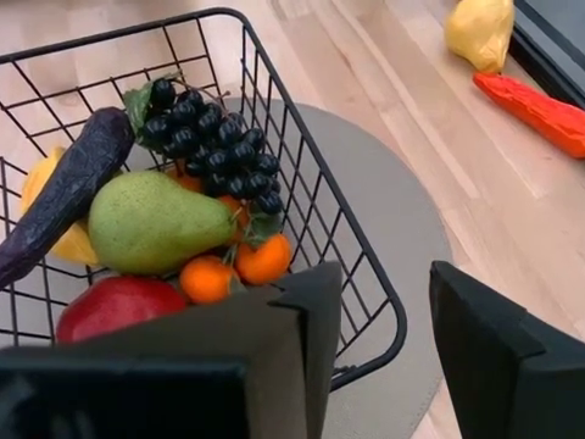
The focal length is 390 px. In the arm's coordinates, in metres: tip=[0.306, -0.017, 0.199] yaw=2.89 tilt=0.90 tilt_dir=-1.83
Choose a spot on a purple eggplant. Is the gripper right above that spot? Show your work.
Purple eggplant: pixel (55, 195)
Going straight down, the gripper lands at: (349, 394)
Offset right in the image ~ -0.196 m
Offset up in the image ~ 0.105 m
Image right, in the arm's axes = (cos(yaw), sin(yaw)) = (cos(2.89), sin(2.89)) = (-0.969, 0.249)
Image up, in the arm's axes = (-sin(yaw), cos(yaw)) = (-0.249, -0.969)
Move = offset right * image right + offset up * image up = -0.196 * (-0.969, 0.249) + 0.105 * (-0.249, -0.969) = (0.164, -0.151) m
Target = tip + move = (0.306, -0.017) + (0.164, -0.151) = (0.470, -0.168) m
Distance to move = sqrt(0.164**2 + (-0.151)**2) = 0.223 m
Lined up (within 0.02 m)? 0.223 >= 0.02, so no
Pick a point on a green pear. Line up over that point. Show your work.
Green pear: pixel (152, 222)
Going straight down, the gripper lands at: (349, 394)
Offset right in the image ~ -0.135 m
Offset up in the image ~ 0.094 m
Image right, in the arm's axes = (cos(yaw), sin(yaw)) = (cos(2.89), sin(2.89)) = (-0.969, 0.249)
Image up, in the arm's axes = (-sin(yaw), cos(yaw)) = (-0.249, -0.969)
Move = offset right * image right + offset up * image up = -0.135 * (-0.969, 0.249) + 0.094 * (-0.249, -0.969) = (0.107, -0.125) m
Target = tip + move = (0.306, -0.017) + (0.107, -0.125) = (0.413, -0.142) m
Distance to move = sqrt(0.107**2 + (-0.125)**2) = 0.165 m
Lined up to begin with (within 0.02 m)? 0.165 >= 0.02, so no
